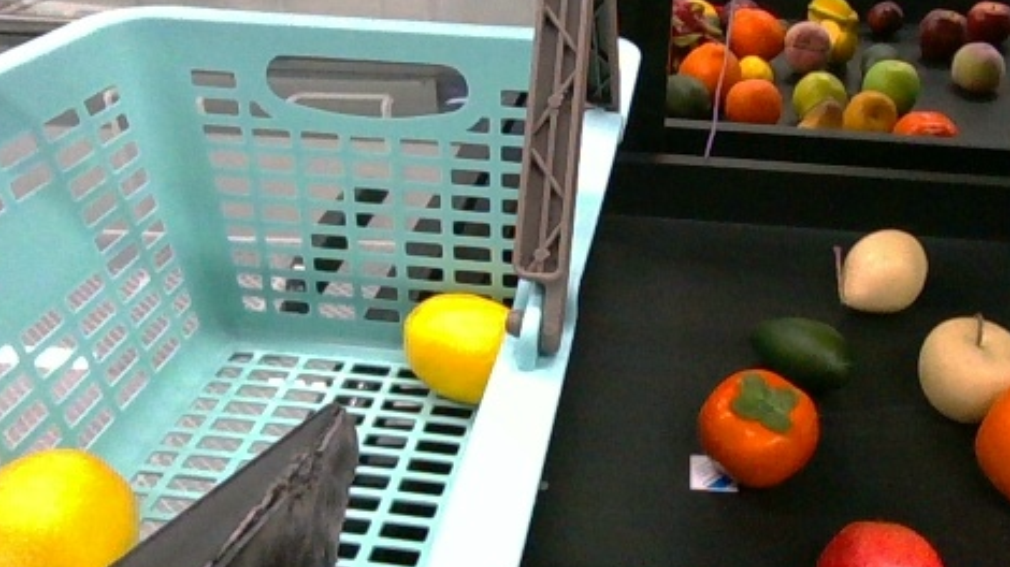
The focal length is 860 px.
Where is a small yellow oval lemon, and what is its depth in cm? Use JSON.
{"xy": [454, 349], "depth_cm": 44.1}
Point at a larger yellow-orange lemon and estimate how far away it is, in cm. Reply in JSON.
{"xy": [26, 542], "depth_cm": 30.7}
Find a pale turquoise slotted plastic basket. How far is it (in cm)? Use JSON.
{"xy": [194, 211], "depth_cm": 47.3}
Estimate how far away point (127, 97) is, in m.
0.431
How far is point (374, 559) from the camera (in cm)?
38.2
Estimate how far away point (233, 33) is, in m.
0.431
